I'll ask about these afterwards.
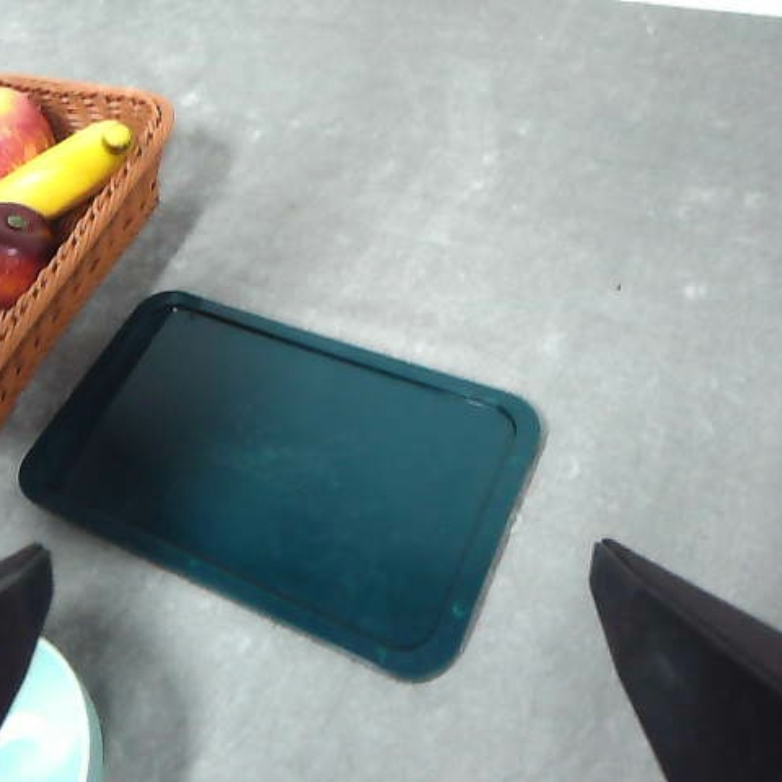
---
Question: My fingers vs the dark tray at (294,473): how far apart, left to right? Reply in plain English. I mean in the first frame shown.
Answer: Roughly 1.5 cm left for the dark tray at (294,473).

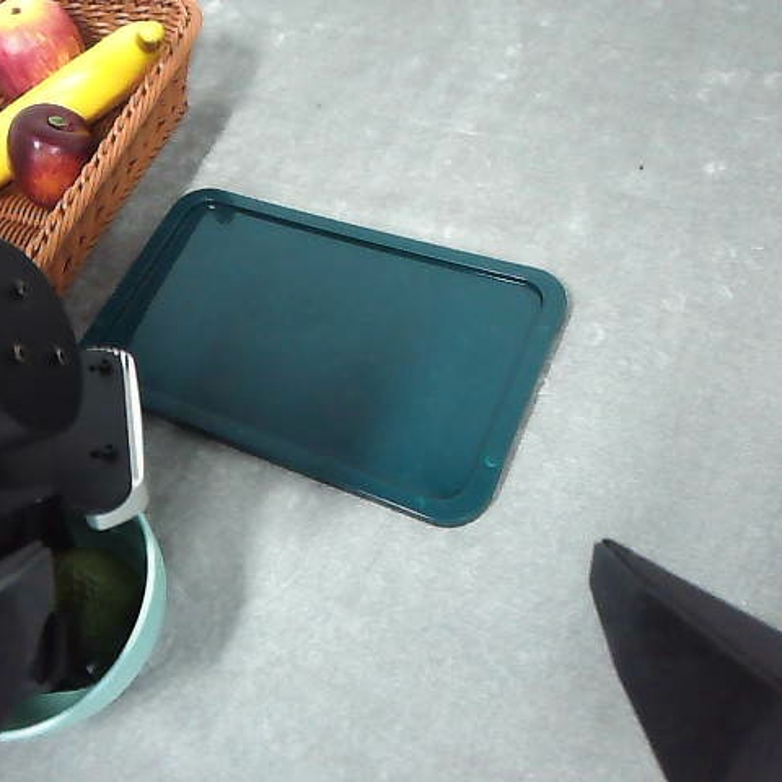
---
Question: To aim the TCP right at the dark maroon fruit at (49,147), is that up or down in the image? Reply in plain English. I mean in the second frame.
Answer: Up, as the camera sees it.

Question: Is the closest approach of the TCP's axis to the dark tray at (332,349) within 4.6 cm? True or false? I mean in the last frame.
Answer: False.

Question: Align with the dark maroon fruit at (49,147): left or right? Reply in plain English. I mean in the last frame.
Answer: Left!

